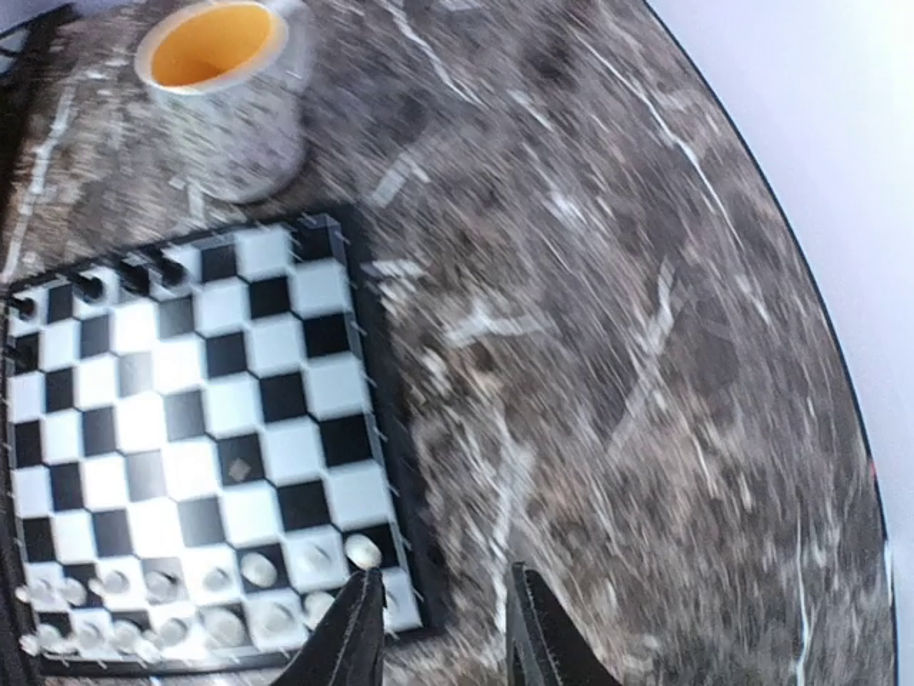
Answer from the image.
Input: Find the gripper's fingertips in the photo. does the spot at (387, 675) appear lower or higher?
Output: Lower.
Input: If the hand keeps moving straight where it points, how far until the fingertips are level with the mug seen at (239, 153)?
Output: 23.4 centimetres.
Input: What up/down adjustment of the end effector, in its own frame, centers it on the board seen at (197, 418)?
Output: Down by 6.5 centimetres.
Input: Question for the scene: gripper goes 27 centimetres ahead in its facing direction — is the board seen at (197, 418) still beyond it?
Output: No.
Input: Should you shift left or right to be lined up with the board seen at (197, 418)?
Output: Left.
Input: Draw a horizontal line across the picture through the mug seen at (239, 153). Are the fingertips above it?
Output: No.
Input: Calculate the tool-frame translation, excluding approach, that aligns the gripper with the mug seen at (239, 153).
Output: Left by 12.9 centimetres, then up by 7.7 centimetres.
